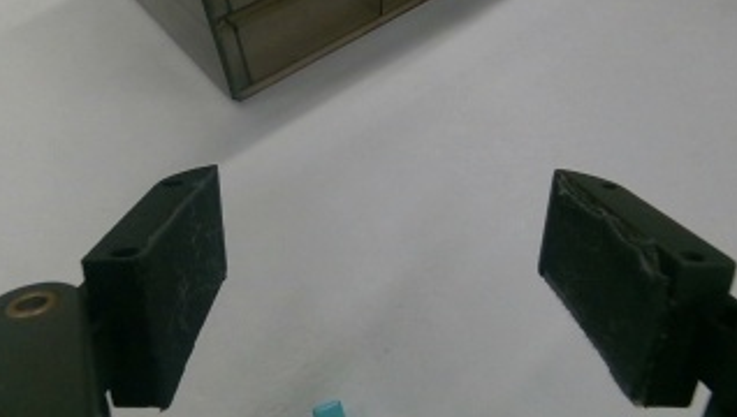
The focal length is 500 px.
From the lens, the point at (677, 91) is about 21.5 centimetres away.
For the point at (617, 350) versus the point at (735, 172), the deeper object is the point at (735, 172).
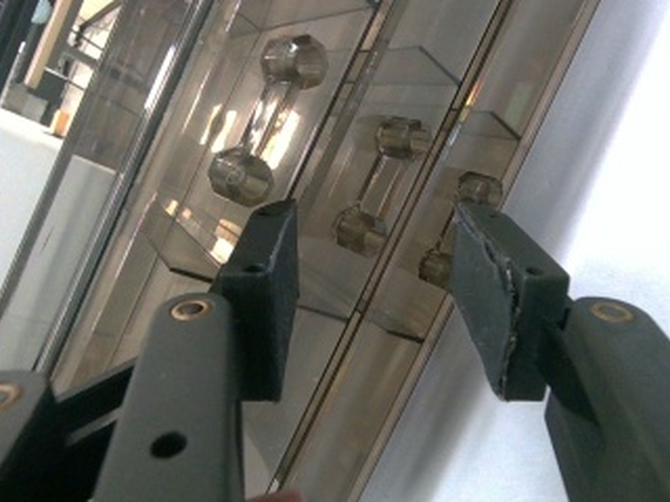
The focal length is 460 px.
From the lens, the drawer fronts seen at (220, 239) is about 8.8 centimetres away.
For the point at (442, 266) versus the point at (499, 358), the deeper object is the point at (442, 266).
